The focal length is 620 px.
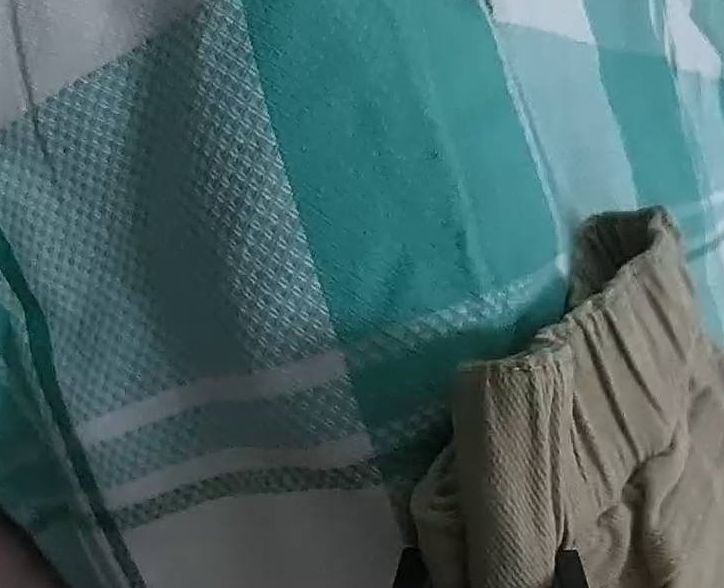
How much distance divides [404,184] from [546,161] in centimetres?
7.4

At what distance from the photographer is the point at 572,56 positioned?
0.20 metres

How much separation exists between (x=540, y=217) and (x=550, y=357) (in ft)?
0.14

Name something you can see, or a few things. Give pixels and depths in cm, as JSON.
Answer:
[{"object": "pants", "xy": [593, 447], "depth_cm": 12.5}]

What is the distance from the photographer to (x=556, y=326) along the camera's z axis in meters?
0.13

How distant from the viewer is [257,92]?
0.348 ft

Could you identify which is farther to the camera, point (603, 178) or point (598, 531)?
point (603, 178)

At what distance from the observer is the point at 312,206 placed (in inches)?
4.35

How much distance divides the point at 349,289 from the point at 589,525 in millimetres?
73

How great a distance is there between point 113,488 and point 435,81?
0.348 ft

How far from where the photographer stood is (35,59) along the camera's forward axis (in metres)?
0.10

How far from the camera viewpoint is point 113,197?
11.0 centimetres

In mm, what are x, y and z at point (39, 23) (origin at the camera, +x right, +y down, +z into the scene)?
(-62, -53, 97)

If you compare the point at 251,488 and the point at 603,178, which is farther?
the point at 603,178

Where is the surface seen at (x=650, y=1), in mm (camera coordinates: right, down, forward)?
(130, -151, 257)

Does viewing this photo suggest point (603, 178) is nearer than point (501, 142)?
No

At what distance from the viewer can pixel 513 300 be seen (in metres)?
0.13

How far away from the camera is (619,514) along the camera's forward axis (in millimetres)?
131
